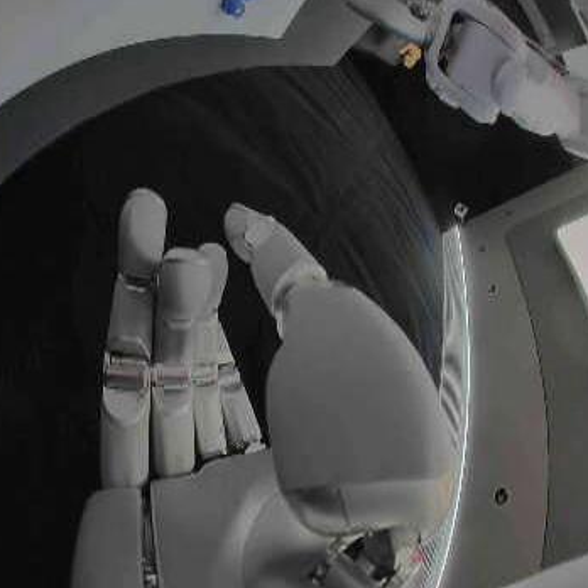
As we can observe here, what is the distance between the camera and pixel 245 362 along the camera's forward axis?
54.5cm

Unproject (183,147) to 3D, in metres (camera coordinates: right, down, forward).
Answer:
(-0.317, -0.357, 0.581)

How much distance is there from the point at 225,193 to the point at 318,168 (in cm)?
53.3

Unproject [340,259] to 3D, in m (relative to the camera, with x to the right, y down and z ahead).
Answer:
(0.192, -0.115, 0.936)

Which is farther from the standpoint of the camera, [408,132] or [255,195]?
[408,132]

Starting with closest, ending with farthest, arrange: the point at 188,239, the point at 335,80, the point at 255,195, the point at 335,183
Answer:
the point at 188,239
the point at 255,195
the point at 335,183
the point at 335,80

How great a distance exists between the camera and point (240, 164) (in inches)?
28.07

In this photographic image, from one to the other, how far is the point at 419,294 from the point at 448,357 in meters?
0.504

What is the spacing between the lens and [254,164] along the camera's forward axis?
75.2cm

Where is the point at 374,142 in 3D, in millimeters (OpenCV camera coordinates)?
(661, -973, 1664)

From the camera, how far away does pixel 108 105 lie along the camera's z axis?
0.157 m

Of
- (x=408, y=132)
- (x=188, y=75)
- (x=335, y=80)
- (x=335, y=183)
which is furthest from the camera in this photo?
(x=408, y=132)

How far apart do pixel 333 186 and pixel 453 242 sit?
2.320 meters

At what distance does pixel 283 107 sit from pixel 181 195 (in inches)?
27.40

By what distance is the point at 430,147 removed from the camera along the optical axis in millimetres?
2259

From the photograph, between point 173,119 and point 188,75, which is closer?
point 188,75

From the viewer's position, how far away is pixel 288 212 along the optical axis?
0.802 meters

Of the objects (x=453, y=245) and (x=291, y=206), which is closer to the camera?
(x=291, y=206)

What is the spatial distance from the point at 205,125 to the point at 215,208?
0.270 m

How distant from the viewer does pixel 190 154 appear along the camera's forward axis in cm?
59.3

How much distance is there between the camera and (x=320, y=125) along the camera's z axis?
3.749 feet

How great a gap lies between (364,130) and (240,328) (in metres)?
1.633

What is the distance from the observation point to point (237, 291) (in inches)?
22.78
